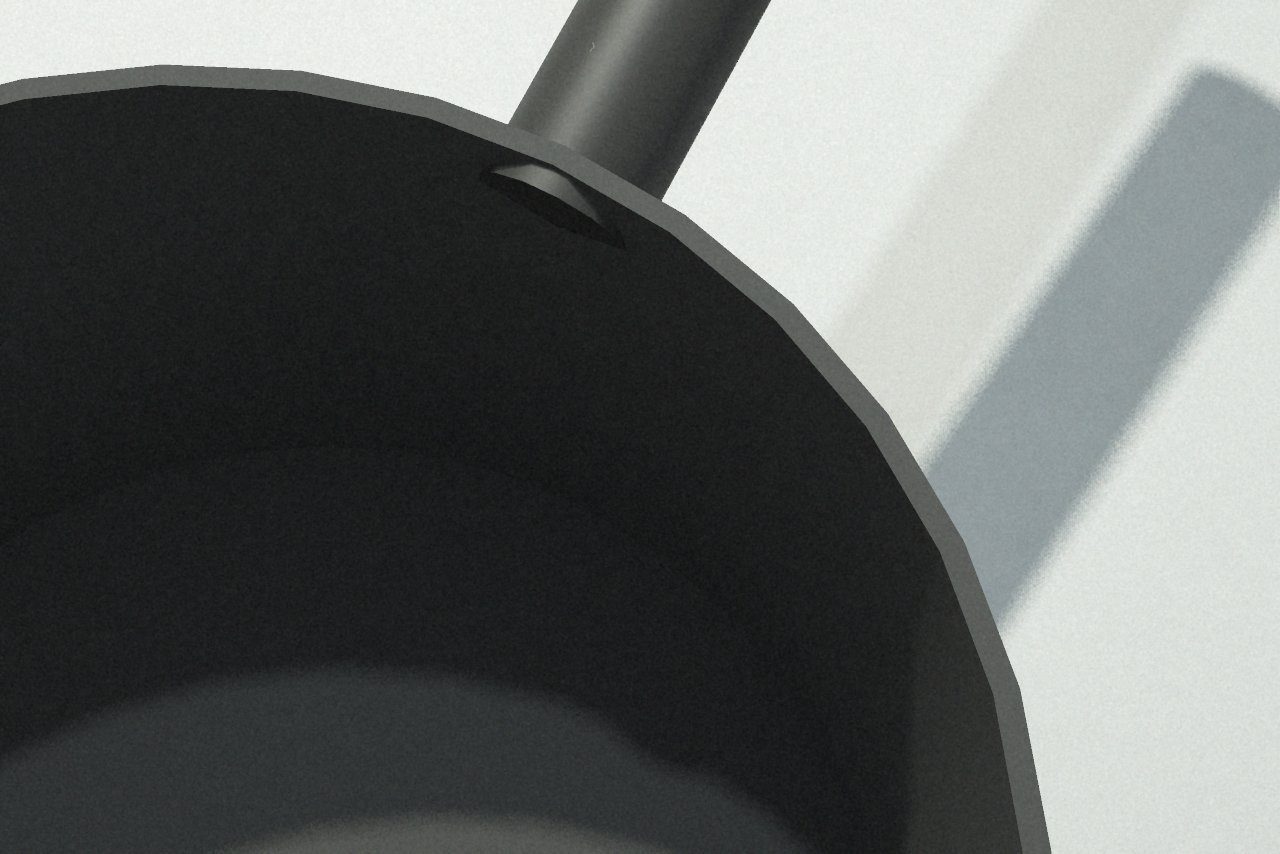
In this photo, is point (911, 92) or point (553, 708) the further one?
point (911, 92)

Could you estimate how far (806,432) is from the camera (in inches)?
9.54

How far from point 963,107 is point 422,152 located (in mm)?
156

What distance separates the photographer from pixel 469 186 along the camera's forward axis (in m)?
0.252

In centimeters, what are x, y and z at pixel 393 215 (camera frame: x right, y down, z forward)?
(-3.3, -2.9, 26.5)

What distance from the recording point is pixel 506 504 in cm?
33.9

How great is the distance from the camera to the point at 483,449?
33.4 cm

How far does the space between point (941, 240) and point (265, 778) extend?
0.507 feet

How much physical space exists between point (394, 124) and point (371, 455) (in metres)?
0.109

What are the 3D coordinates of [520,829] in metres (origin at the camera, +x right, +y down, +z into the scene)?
(-0.019, 0.065, 0.317)

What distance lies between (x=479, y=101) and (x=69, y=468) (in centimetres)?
10.6

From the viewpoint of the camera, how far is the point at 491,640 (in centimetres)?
33.0

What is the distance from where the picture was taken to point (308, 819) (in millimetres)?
318

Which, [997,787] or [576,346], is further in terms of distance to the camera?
[576,346]

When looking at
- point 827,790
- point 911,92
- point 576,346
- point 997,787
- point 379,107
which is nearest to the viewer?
point 997,787

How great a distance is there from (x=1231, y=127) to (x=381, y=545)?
0.177 metres

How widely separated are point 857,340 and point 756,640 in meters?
0.063

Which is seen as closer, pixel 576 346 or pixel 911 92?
pixel 576 346

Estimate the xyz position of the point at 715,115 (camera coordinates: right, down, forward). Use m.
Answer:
(0.014, -0.059, 0.373)

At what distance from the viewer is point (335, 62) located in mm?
379

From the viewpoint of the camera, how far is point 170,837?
1.042 feet

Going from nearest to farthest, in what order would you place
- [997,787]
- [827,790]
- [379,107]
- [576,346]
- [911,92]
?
1. [997,787]
2. [379,107]
3. [576,346]
4. [827,790]
5. [911,92]

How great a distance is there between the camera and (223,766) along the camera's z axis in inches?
12.68
